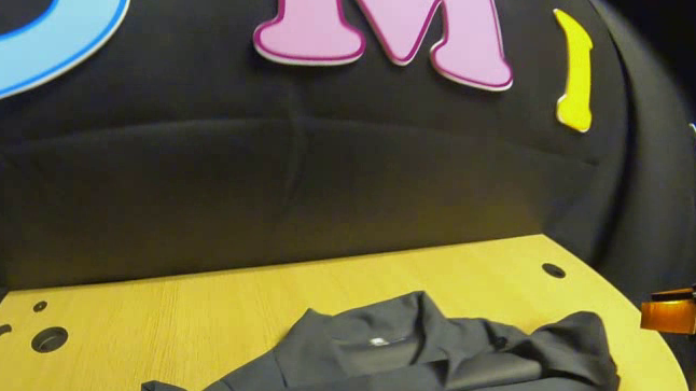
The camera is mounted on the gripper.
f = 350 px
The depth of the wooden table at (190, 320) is 351 mm.
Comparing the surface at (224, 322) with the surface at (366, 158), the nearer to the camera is the surface at (224, 322).
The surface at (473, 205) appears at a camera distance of 560 mm.
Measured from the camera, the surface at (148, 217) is 355 mm away.
